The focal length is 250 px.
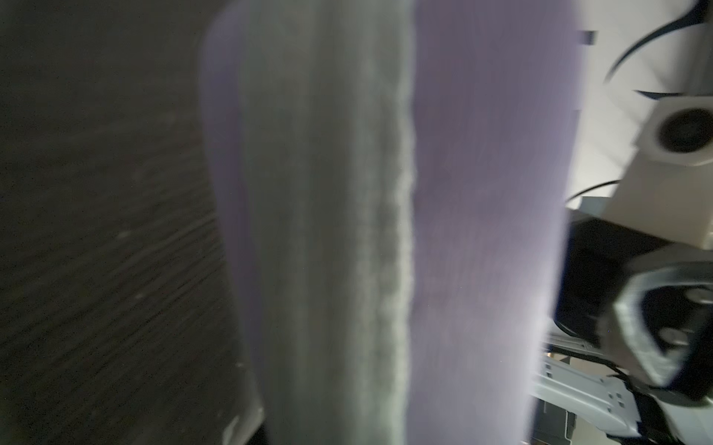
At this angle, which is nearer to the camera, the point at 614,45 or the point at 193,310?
the point at 193,310

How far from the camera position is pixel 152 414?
81 millimetres

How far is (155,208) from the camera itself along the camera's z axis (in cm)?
7.8

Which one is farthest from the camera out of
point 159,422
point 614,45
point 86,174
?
point 614,45

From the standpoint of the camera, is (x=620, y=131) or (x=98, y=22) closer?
(x=98, y=22)

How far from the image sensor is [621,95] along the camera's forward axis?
45.4 cm

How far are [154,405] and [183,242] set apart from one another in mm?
50

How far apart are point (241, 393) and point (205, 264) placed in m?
0.063

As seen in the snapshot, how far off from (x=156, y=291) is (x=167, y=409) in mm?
40

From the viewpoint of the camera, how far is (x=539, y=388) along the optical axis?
0.342 m

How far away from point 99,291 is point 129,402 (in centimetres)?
3.4

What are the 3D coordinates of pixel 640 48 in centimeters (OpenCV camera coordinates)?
(47.3, -26.6, 42.4)

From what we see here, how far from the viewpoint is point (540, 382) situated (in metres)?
0.339

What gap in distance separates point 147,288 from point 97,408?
30 millimetres

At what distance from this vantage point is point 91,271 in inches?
2.55

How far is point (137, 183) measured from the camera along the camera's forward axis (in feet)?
0.240

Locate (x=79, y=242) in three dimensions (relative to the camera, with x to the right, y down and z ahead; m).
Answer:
(-0.071, 0.007, 0.062)

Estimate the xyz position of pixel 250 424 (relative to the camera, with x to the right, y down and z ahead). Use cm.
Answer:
(-5.5, 9.5, 12.1)

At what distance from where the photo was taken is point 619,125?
46.9 cm

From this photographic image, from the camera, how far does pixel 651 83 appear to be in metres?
0.435

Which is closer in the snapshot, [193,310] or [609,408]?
[193,310]

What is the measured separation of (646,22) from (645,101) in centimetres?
12.0

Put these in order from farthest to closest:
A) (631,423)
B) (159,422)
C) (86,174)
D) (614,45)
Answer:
(614,45) > (631,423) > (159,422) > (86,174)
